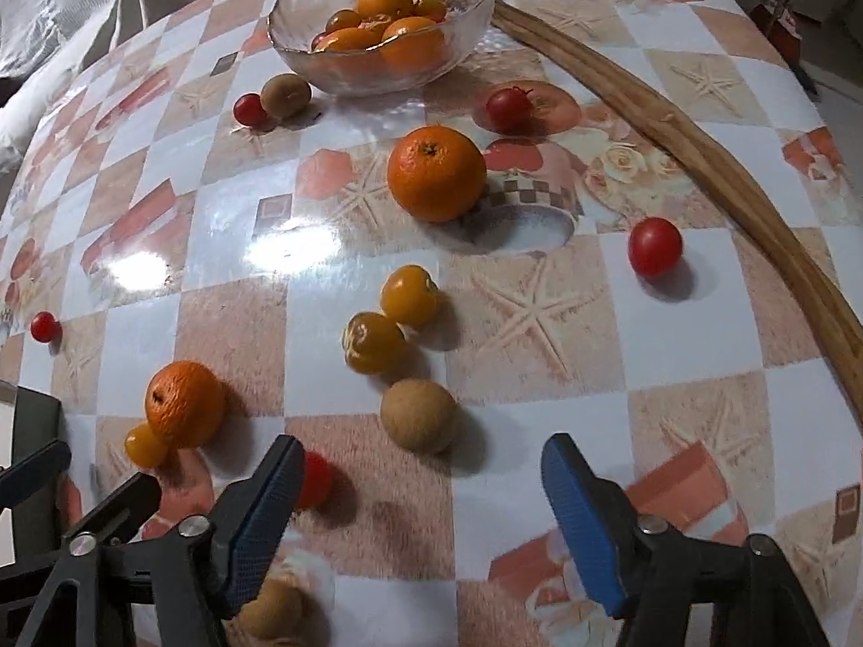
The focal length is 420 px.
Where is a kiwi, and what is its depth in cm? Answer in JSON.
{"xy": [285, 94], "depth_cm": 18.5}
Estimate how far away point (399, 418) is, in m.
0.129
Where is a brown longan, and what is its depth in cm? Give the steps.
Pixel: (420, 415)
Edges: (379, 411), (459, 421)
Size in pixels = sqrt((459 - 379)^2 + (421 - 411)^2) = 81 px
Actual size: about 2.6 cm
Distance from the camera = focal length * actual size / size in pixels = 420 * 2.6 / 81 = 13.5 cm
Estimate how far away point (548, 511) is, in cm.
13.1
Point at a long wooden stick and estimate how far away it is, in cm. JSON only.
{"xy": [736, 198], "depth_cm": 13.3}
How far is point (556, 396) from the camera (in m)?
0.141
